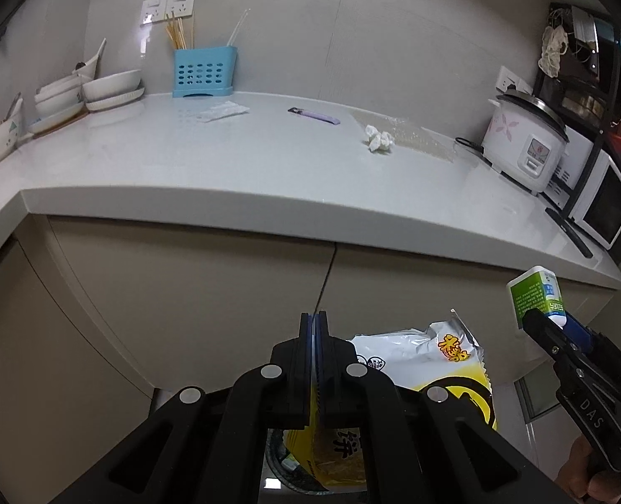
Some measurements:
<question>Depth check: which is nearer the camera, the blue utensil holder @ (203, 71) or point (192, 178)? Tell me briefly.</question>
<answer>Between the blue utensil holder @ (203, 71) and point (192, 178), the lens is nearest to point (192, 178).</answer>
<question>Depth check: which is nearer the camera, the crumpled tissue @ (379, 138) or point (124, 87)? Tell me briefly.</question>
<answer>Between the crumpled tissue @ (379, 138) and point (124, 87), the lens is nearest to the crumpled tissue @ (379, 138).</answer>
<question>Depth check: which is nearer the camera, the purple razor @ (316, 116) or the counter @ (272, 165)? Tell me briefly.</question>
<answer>Between the purple razor @ (316, 116) and the counter @ (272, 165), the lens is nearest to the counter.</answer>
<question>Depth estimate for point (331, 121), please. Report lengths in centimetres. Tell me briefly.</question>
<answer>Point (331, 121) sits 41.5cm from the camera.</answer>
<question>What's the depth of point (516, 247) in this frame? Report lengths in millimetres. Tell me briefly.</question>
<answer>From where the picture was taken, point (516, 247) is about 236mm away.</answer>
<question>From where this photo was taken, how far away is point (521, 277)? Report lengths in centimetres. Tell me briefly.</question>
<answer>The camera is separated from point (521, 277) by 14.4cm.</answer>
